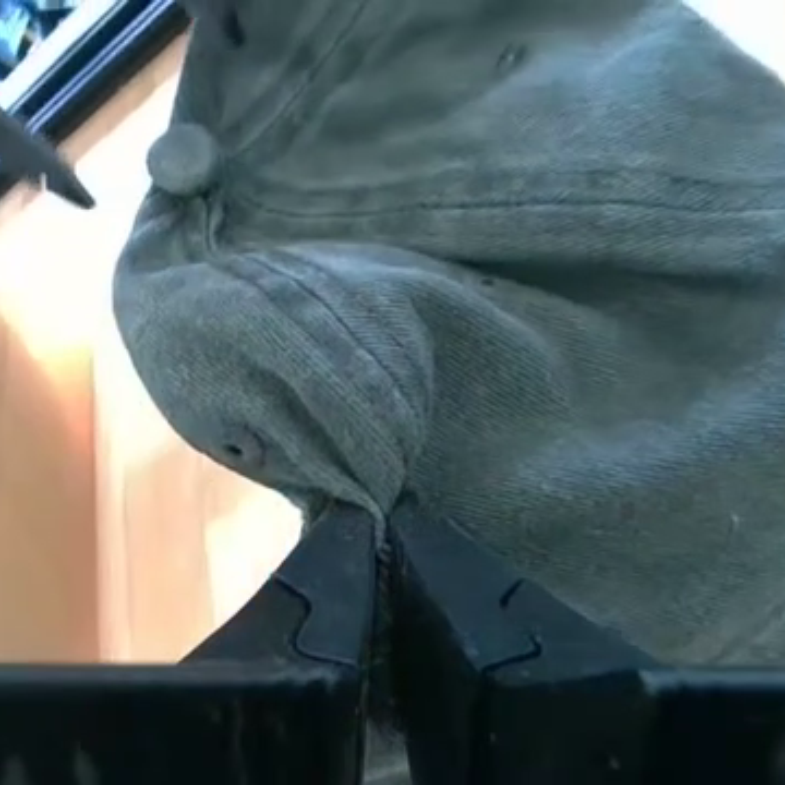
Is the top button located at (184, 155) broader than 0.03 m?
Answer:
no
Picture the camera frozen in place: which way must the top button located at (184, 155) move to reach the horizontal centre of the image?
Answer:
right
